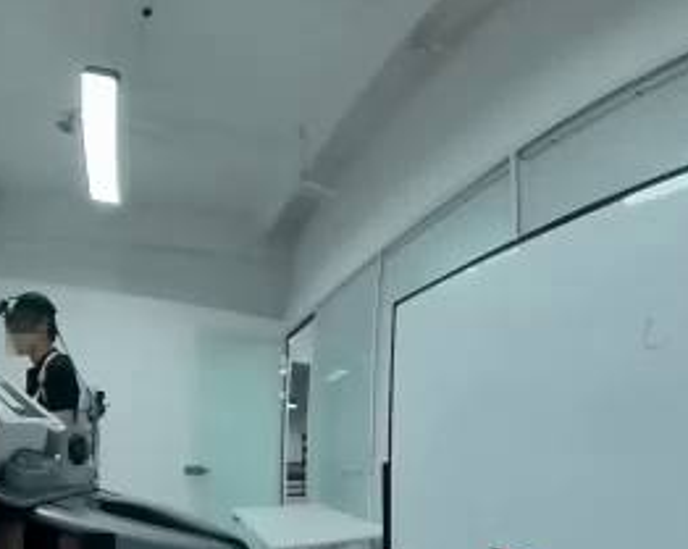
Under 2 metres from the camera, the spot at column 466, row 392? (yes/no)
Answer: Yes
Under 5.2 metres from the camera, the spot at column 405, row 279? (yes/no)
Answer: Yes
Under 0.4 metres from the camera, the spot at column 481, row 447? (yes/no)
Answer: No
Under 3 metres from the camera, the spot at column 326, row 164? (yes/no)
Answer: No
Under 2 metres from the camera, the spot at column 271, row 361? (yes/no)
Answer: No
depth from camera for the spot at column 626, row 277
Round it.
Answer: Around 69 centimetres
